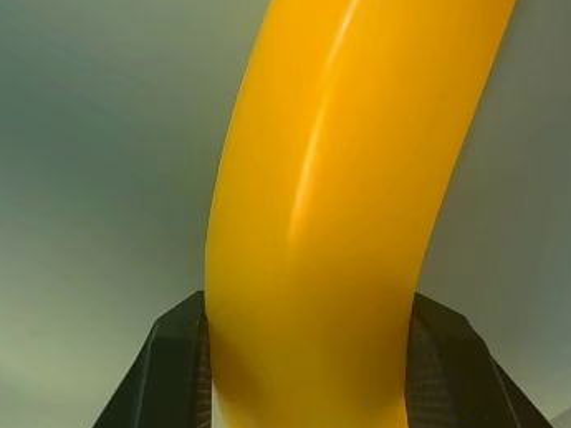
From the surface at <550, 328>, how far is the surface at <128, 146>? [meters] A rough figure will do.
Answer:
0.10 m
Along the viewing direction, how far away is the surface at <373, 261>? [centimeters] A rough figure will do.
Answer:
10 cm
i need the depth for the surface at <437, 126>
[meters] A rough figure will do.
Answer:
0.10 m
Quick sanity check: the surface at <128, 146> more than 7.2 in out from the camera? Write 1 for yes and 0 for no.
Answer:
0
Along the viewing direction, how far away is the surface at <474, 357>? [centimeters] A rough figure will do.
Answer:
10 cm
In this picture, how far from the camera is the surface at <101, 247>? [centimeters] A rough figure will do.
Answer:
13 cm
